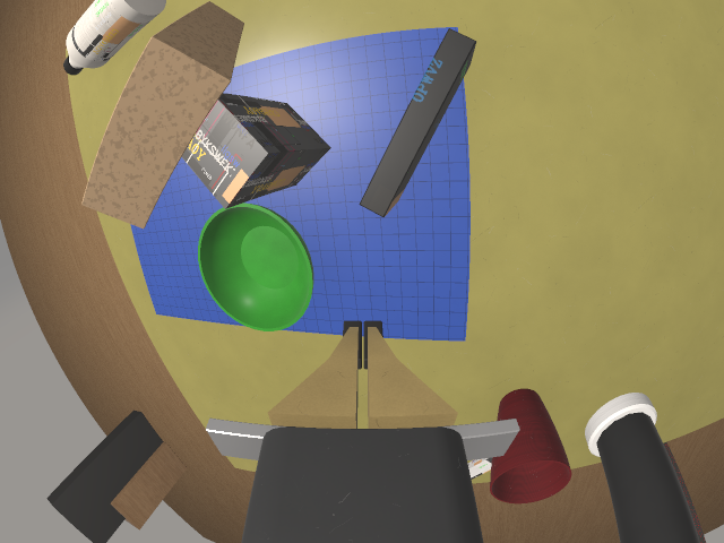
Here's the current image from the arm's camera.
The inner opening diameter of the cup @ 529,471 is 7 centimeters.
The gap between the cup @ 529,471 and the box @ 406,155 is 20 centimeters.
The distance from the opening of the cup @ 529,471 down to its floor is 10 centimeters.
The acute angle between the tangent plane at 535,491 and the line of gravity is 3°.
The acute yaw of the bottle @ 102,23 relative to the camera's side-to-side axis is 15°.
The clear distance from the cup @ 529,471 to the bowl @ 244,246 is 20 centimeters.
